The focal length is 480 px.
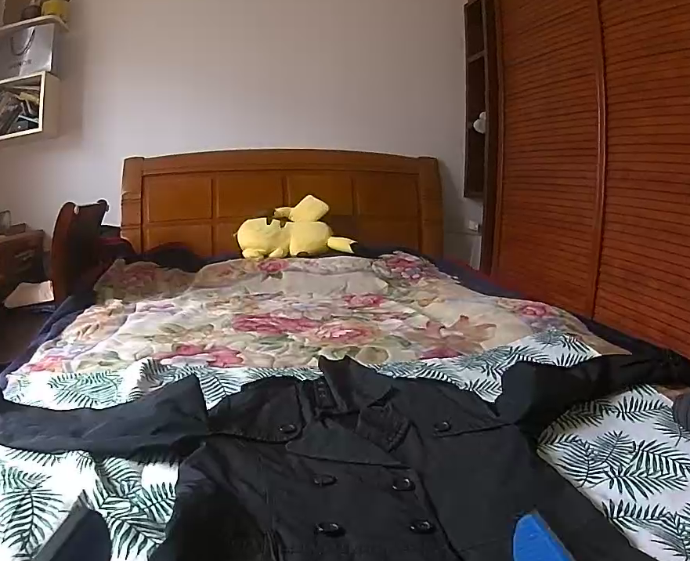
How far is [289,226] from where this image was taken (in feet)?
6.700

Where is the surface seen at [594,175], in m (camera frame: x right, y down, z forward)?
(0.770, -0.358, 1.340)

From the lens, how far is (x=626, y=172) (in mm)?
1188

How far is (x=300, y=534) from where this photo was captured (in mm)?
419

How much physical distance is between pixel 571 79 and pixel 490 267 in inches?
36.10

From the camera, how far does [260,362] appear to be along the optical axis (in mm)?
964

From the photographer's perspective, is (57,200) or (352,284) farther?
(57,200)

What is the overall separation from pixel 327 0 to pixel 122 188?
135.5 cm

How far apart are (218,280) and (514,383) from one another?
4.189ft

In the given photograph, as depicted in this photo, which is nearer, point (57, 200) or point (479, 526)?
point (479, 526)

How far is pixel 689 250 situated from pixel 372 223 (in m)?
1.471

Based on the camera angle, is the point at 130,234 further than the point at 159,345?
Yes

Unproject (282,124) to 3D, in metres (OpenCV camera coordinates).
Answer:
(-0.284, -0.750, 2.206)

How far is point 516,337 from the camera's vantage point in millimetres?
1067

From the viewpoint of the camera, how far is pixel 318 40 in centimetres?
216.6

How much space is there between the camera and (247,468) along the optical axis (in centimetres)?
54.2

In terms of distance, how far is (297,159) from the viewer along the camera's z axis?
219.1 cm
